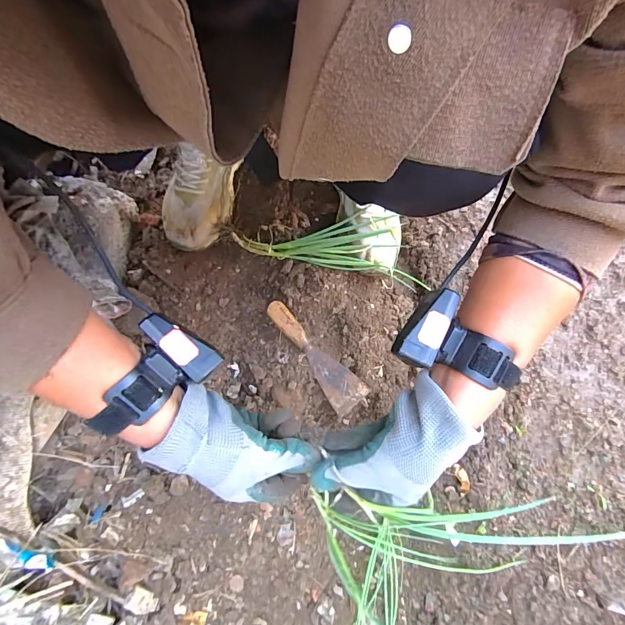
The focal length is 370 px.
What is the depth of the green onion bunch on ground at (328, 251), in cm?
57.8
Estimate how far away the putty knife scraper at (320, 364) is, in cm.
53.9
